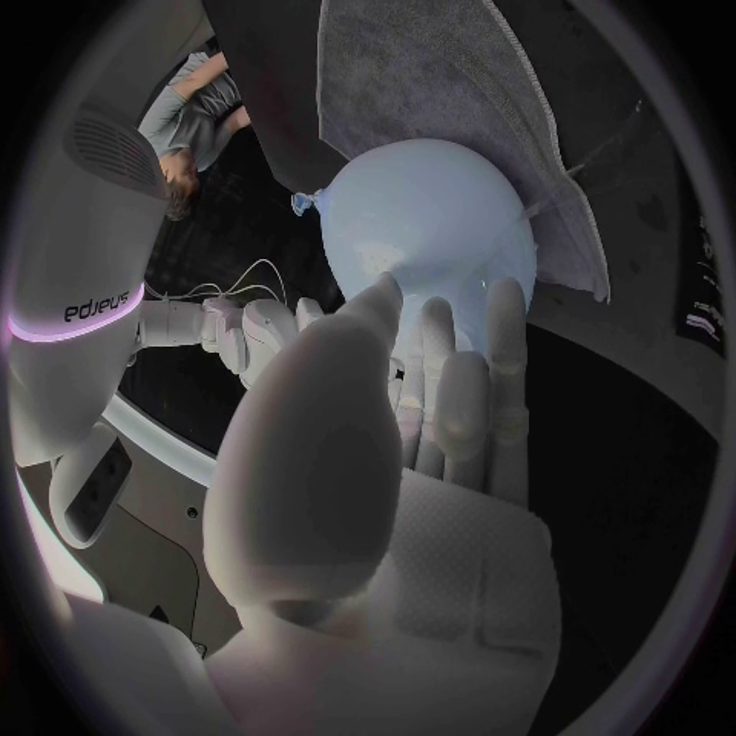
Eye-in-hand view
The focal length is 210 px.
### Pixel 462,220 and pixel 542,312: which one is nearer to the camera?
pixel 462,220

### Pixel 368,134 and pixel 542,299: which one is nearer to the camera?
pixel 368,134

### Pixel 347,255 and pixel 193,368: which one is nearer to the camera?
pixel 347,255

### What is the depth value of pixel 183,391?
1102 millimeters

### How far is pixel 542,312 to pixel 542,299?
27 millimeters

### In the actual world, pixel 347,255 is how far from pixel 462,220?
75 millimeters

